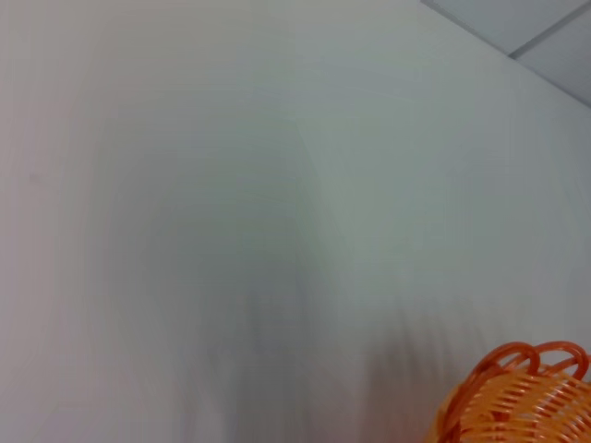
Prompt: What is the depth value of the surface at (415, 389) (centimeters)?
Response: about 24.0 centimeters

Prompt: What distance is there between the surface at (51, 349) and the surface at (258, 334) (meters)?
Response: about 0.070 meters

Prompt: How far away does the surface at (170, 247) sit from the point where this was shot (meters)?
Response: about 0.192 meters

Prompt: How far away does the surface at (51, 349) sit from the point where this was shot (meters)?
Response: about 0.154 meters

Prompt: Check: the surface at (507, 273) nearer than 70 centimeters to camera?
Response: yes

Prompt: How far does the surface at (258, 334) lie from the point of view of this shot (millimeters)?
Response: about 200 millimeters

